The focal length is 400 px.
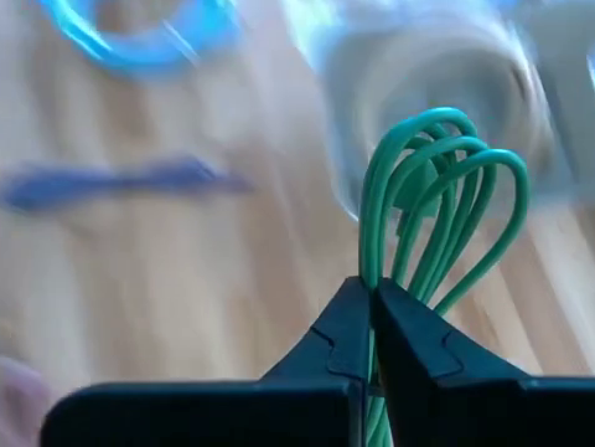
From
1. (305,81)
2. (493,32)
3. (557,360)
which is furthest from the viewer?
(305,81)

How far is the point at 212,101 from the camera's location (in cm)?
34.8

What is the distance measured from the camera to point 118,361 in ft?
1.006

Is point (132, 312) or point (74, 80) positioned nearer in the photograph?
point (132, 312)

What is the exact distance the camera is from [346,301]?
0.088 metres

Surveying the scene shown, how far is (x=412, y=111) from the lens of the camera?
0.255 metres

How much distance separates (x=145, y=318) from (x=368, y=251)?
25.7cm

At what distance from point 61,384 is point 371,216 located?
0.304 metres

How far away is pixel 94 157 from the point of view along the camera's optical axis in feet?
1.135

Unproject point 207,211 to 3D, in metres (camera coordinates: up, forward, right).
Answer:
(0.009, 0.326, -0.070)

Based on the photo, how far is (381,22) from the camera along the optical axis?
24.6 cm

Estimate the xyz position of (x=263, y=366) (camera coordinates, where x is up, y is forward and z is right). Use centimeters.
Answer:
(-10.4, 29.6, -2.4)

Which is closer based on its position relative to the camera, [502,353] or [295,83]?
[502,353]

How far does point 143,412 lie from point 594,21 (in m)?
0.333

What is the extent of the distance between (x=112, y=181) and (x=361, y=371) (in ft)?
1.061

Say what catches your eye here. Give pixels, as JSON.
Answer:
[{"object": "coiled green cable", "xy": [433, 198]}]

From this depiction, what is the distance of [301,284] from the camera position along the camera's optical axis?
1.005 feet

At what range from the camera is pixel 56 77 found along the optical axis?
36.7 centimetres
